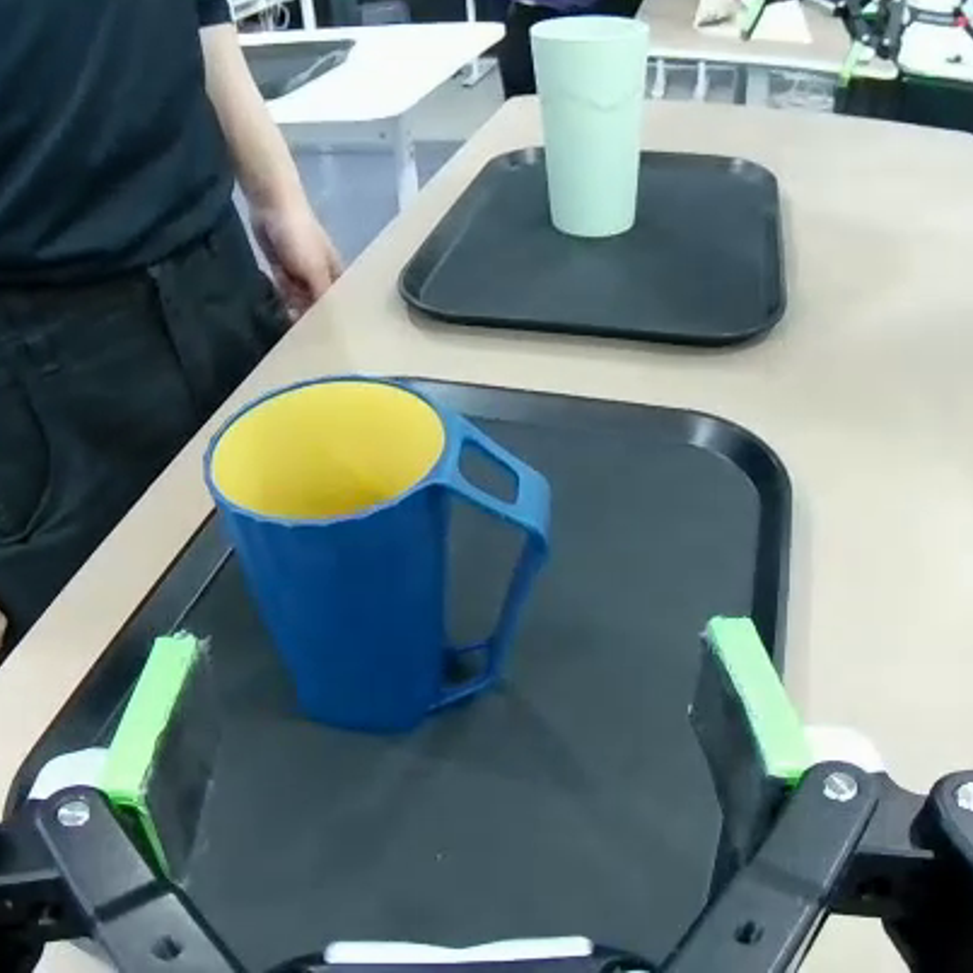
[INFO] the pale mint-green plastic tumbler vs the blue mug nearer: The blue mug
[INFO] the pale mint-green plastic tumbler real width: 2.8 inches
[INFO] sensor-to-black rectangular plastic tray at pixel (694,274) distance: 23.6 inches
